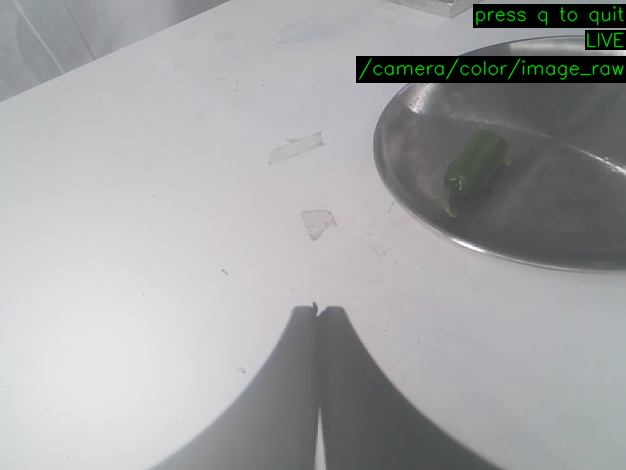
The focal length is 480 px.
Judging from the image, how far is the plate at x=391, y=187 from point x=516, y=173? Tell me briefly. My estimate is 8.4 centimeters.
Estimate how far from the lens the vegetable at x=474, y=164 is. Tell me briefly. I'd say 30.6 centimeters.
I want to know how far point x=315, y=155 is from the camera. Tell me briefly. Roughly 39.1 centimeters from the viewpoint.
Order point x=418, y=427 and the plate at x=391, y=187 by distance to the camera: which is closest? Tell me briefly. The closer one is point x=418, y=427.
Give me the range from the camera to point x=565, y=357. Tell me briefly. That's 22.6 centimeters.
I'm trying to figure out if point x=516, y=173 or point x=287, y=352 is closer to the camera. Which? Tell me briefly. The nearer one is point x=287, y=352.
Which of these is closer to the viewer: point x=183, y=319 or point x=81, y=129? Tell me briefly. Closer: point x=183, y=319
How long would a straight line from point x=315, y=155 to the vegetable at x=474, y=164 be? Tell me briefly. It's about 13.3 centimeters.
